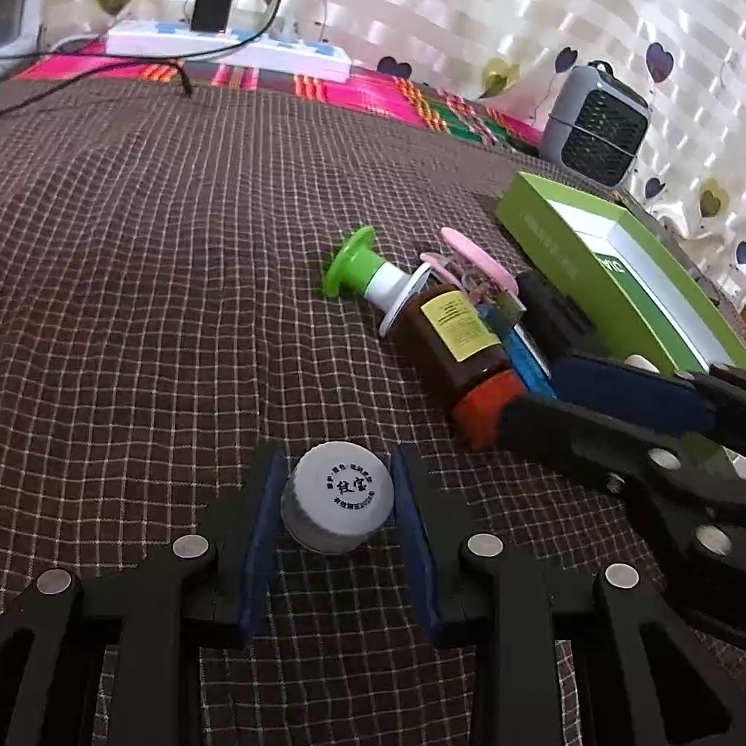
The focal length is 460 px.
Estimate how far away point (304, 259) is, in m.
0.201
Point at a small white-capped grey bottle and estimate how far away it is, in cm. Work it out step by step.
Pixel: (337, 505)
Endpoints: (298, 460), (373, 535)
Span in pixels = sqrt((373 - 298)**2 + (535 - 460)**2) = 106 px
True span ~ 2.6 cm
Depth = focal length * true span / span in pixels = 460 * 2.6 / 106 = 11.3 cm
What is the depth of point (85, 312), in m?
0.149
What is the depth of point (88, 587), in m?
0.067
